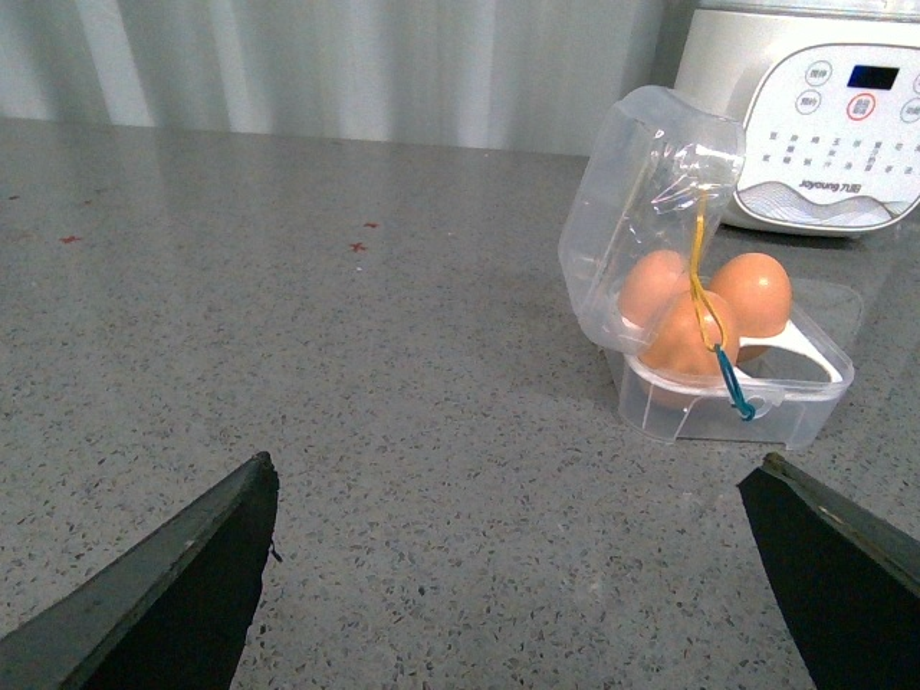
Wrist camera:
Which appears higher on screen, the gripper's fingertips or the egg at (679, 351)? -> In the photo, the egg at (679, 351) appears higher than the gripper's fingertips.
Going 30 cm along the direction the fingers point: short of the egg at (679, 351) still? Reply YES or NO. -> NO
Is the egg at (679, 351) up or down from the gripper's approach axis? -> The gripper should go down.
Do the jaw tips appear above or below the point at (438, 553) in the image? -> The jaw tips appear above the point at (438, 553) in the image.
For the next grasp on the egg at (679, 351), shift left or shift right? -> The egg at (679, 351)? right.
